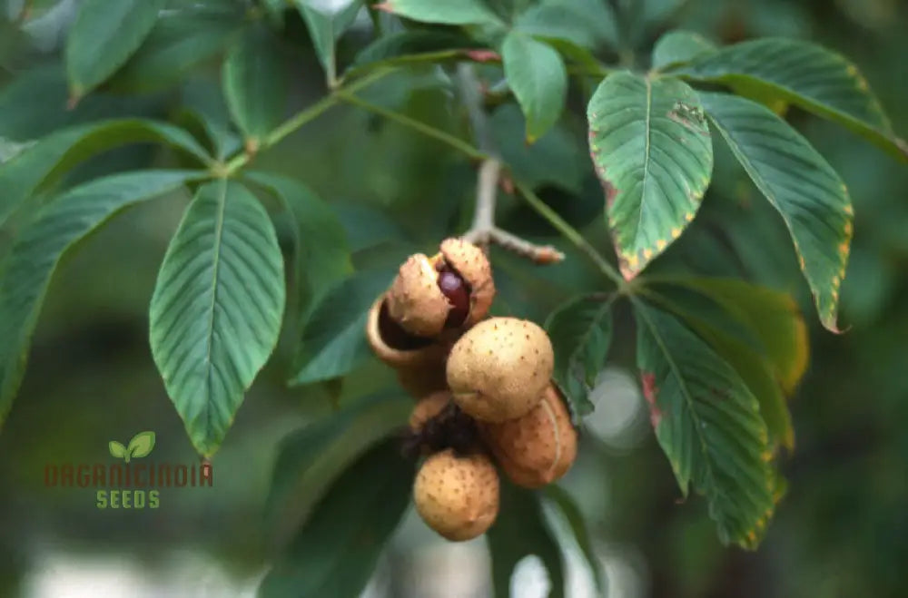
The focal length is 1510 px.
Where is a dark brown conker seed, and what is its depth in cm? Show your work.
Location: (455, 296)
Edges: (449, 268), (459, 325)
Span in the image = sqrt((459 - 449)^2 + (325 - 268)^2) = 58 px
Physical span ≈ 2.1 cm
Depth = focal length * physical span / span in the image = 1510 * 2.1 / 58 = 54.7 cm
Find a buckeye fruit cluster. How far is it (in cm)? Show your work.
Location: (469, 388)
Edges: (434, 255), (494, 519)
Span in the image = sqrt((494 - 434)^2 + (519 - 255)^2) = 271 px
Physical span ≈ 9.8 cm
Depth = focal length * physical span / span in the image = 1510 * 9.8 / 271 = 54.6 cm
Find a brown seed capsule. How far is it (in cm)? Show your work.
Location: (442, 289)
Edges: (390, 316), (489, 265)
Span in the image = sqrt((489 - 390)^2 + (316 - 265)^2) = 111 px
Physical span ≈ 4.0 cm
Depth = focal length * physical span / span in the image = 1510 * 4.0 / 111 = 54.4 cm
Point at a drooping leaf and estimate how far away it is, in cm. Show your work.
Location: (215, 308)
Edges: (199, 452), (231, 182)
Span in the image = sqrt((231 - 199)^2 + (452 - 182)^2) = 272 px
Physical span ≈ 9.5 cm
Depth = focal length * physical span / span in the image = 1510 * 9.5 / 272 = 52.7 cm
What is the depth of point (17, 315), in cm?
54.4
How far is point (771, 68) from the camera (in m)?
0.59
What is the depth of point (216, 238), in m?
0.55
